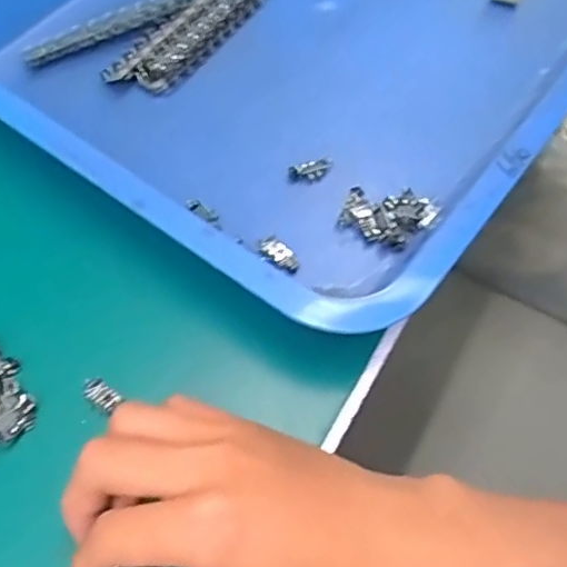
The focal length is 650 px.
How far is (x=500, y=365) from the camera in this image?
1130 mm

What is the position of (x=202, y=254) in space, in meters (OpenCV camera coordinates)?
(-0.039, -0.014, 0.313)

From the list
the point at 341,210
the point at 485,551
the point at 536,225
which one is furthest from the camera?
the point at 536,225

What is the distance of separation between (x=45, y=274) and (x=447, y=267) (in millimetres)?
220

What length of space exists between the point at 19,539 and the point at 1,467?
1.52 inches

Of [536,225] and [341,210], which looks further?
[536,225]

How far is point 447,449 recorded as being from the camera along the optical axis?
3.624ft

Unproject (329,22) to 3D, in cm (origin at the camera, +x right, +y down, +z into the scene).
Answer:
(3.0, -17.4, 44.5)

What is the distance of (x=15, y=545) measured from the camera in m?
0.326

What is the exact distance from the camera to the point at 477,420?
1.106 meters

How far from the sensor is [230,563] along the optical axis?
0.722 ft

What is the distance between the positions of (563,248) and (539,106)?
2.476 ft

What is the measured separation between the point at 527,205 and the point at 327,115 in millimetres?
724

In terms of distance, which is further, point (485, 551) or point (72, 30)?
point (72, 30)

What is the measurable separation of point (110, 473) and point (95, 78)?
0.260 metres

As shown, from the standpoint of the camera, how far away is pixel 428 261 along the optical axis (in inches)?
12.39

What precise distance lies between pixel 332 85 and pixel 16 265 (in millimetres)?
225

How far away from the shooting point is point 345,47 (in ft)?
1.436

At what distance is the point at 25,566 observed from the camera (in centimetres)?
32.3

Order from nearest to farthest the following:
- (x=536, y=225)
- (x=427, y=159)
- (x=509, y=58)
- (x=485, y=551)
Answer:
(x=485, y=551), (x=427, y=159), (x=509, y=58), (x=536, y=225)

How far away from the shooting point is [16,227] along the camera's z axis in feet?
1.217

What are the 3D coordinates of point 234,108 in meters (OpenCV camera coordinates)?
(-0.031, -0.107, 0.403)

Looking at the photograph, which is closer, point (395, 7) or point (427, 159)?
point (427, 159)
